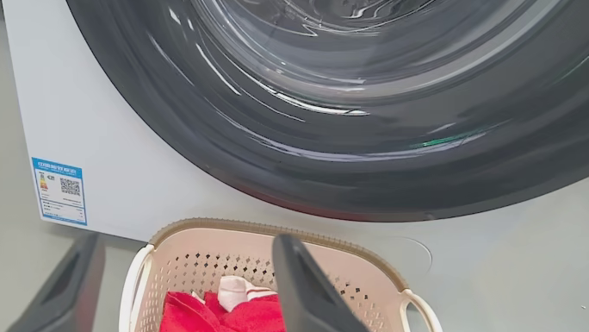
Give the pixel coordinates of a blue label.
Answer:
(59, 191)

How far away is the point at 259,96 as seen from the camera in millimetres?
382

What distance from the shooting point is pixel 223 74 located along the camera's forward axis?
372 millimetres

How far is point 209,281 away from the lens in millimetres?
465

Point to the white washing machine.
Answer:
[58, 99]

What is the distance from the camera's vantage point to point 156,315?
1.277 feet

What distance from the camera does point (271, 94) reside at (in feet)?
1.258

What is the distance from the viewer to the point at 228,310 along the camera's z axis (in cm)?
44.2
